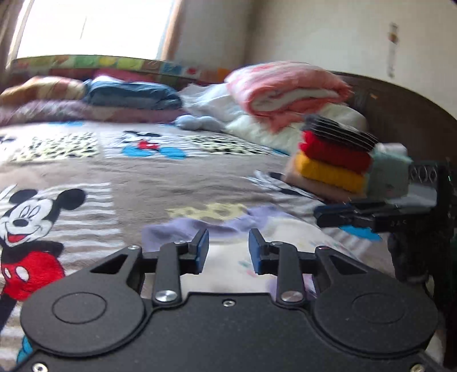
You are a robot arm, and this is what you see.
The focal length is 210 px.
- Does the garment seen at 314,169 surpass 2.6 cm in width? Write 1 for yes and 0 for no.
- 1
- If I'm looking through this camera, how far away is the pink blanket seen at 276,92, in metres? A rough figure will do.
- Looks like 0.89 m.
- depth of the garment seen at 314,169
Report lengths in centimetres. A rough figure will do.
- Depth: 49 cm.
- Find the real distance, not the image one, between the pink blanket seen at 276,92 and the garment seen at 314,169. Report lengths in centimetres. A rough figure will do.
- 55 cm
